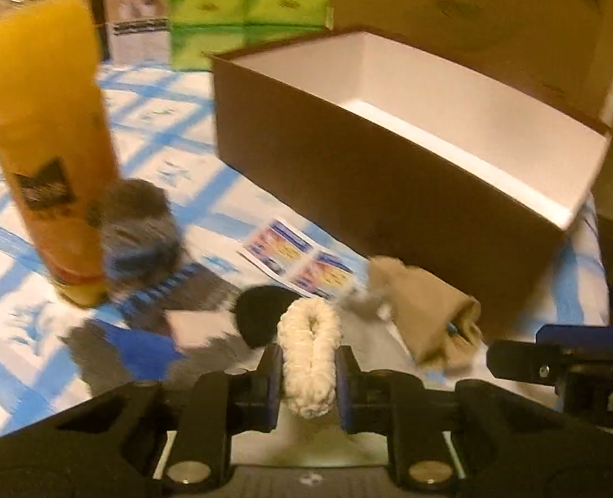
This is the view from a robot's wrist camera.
1. Give me the range from the camera to the point at (32, 330). Measure in mm. No need to be exact. Say it as you would aloud.
Two hundred seventy-one millimetres.
2. What's the depth of the point at (143, 239) in this frame (mm)? No need to be exact. Say it as you would aloud.
Two hundred fifty-seven millimetres.
3. Which object, the point at (585, 243) or the point at (524, 256), has more distance to the camera?
The point at (585, 243).
4. What depth does the camera see the point at (153, 143) at (mm)? No need to be exact. Say it as you would aloud.
Four hundred sixty-eight millimetres.
5. how far apart the point at (32, 330) and the point at (524, 256)
Measure in mm. No need to be exact. Say it as you would aloud.
Three hundred fifty-eight millimetres.
6. Which object, the point at (299, 127) or the point at (77, 348), has more distance to the camera?
The point at (299, 127).
